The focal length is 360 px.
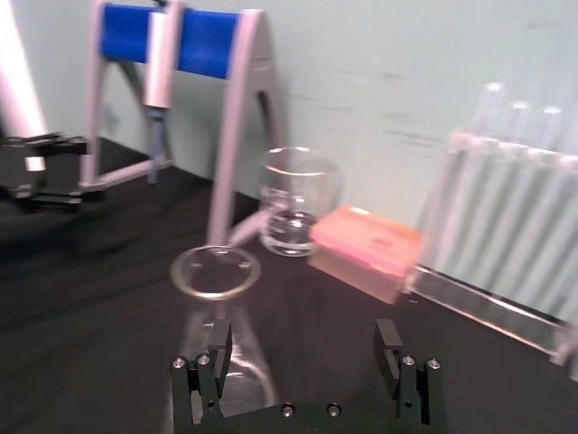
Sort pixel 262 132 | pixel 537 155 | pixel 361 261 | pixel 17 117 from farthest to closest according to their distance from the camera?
pixel 17 117, pixel 262 132, pixel 361 261, pixel 537 155

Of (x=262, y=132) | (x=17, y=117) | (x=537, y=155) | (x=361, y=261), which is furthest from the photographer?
(x=17, y=117)

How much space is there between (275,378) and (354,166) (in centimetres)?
27.5

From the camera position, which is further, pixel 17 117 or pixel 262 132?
pixel 17 117

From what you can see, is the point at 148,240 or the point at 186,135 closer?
the point at 148,240

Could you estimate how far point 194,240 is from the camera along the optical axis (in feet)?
1.550

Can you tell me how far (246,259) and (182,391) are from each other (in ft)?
1.017

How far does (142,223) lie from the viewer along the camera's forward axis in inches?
19.55

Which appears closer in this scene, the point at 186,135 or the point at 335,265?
the point at 335,265

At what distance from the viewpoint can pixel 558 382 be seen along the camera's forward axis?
314mm

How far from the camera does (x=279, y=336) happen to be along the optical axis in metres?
0.344

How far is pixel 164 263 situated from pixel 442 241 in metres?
0.333

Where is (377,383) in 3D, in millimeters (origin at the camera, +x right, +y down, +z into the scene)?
(78, 143, 304)

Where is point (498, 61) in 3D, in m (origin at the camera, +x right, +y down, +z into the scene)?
(0.198, -0.145, 0.329)

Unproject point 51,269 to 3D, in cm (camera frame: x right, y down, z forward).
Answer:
(-26.7, 6.0, 40.1)

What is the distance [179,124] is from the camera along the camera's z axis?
2.082ft

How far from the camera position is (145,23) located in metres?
0.442

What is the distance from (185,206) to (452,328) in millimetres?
398

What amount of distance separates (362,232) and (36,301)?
1.166 ft

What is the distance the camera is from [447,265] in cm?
43.2

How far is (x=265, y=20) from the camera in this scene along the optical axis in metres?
0.366

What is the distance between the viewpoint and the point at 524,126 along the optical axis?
0.334 m

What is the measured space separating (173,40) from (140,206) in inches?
9.77
